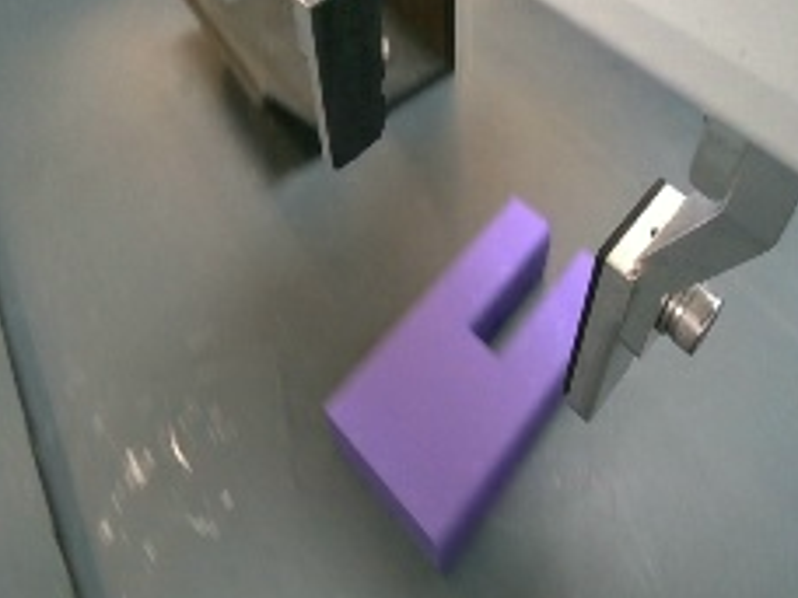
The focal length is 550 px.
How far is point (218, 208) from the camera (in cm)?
25.1
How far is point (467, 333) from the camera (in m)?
0.191
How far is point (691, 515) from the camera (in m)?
0.180
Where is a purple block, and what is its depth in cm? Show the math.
Position in the image: (435, 417)
Edges: (380, 491), (585, 252)
Span in the image = sqrt((585 - 380)**2 + (491 - 252)**2) = 315 px
True span ~ 10.1 cm
Distance from the camera = focal length * true span / span in the image = 550 * 10.1 / 315 = 17.6 cm
